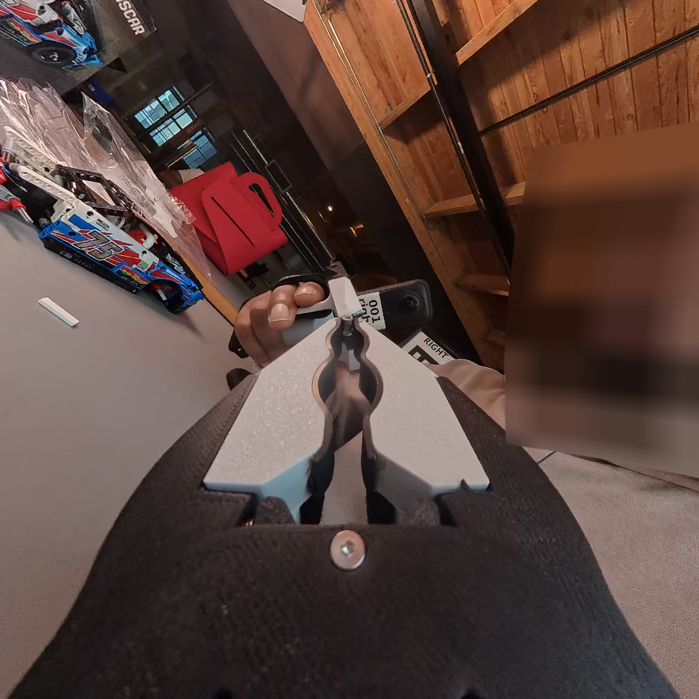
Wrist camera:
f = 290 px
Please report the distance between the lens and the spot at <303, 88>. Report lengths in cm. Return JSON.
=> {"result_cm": 369.4}
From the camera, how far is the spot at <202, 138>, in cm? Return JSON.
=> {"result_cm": 463.0}
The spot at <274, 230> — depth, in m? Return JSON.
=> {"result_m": 1.031}
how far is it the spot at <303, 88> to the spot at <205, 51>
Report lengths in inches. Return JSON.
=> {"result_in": 63.0}
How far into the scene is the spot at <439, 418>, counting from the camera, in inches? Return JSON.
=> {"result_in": 3.2}
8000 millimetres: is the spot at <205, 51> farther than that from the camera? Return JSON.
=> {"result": false}
